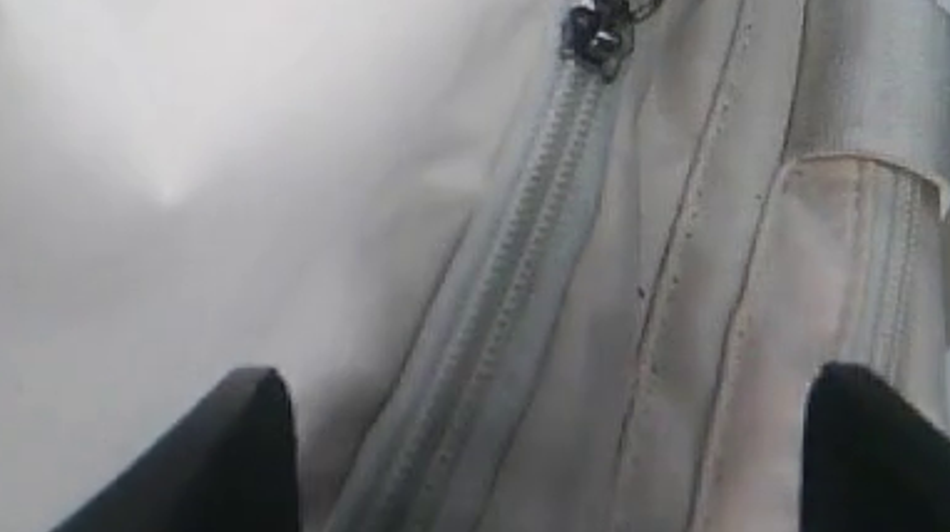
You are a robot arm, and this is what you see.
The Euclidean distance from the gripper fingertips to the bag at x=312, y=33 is 129mm.
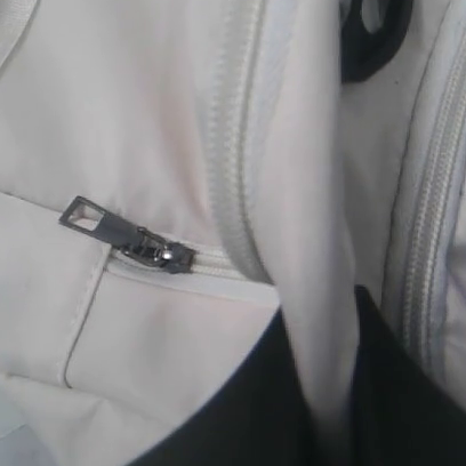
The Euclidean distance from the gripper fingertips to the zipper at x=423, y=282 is 25mm.
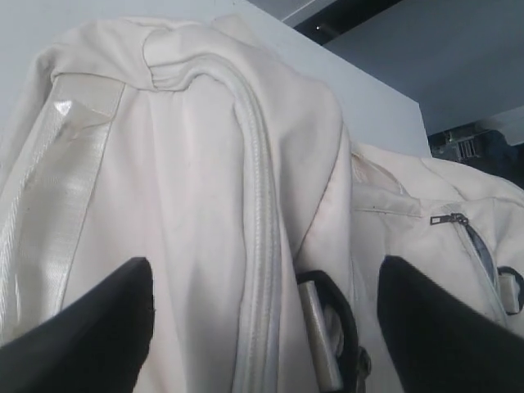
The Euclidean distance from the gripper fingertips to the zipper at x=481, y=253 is 348mm.
